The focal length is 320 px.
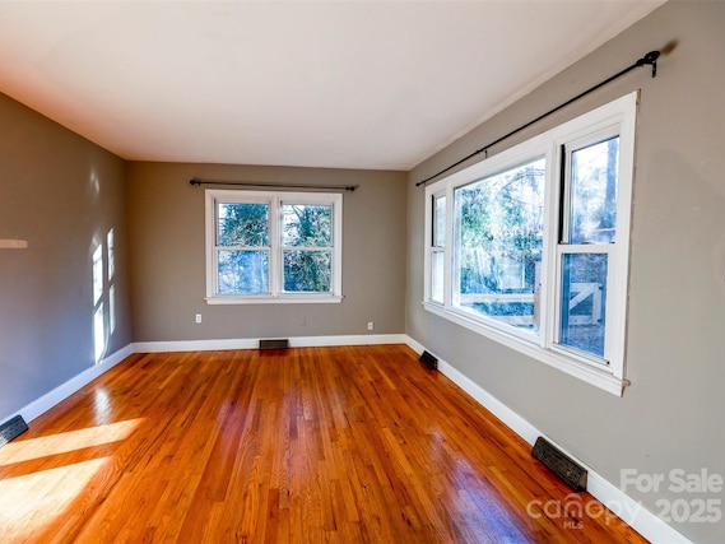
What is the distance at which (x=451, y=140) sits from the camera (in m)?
3.27

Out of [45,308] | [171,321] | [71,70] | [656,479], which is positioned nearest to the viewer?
[656,479]

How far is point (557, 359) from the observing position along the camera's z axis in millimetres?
2040

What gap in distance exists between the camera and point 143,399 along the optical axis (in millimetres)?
2719

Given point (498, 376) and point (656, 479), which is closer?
point (656, 479)

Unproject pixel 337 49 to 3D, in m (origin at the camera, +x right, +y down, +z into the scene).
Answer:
(-0.15, -1.24, 1.76)

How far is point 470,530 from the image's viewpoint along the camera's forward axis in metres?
1.54

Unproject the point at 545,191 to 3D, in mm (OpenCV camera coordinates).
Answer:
(1181, -523, 2142)

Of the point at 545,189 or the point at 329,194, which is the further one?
the point at 329,194

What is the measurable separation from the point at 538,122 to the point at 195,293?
13.3ft

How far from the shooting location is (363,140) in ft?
10.7

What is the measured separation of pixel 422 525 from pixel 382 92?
2596 mm

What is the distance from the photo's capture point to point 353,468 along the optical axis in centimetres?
193

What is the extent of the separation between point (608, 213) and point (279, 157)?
10.6 feet

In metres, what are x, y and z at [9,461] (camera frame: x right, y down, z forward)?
(-2.22, 1.19, 1.86)

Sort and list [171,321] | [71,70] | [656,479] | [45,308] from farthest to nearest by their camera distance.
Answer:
[171,321] → [45,308] → [71,70] → [656,479]

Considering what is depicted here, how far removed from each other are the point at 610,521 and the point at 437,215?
9.54 feet

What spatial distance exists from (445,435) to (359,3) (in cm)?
263

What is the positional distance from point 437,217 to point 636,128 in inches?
89.7

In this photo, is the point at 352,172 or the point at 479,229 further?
the point at 352,172

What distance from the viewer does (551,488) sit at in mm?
1846

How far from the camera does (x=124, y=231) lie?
3742 millimetres

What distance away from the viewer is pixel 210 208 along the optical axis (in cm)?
401
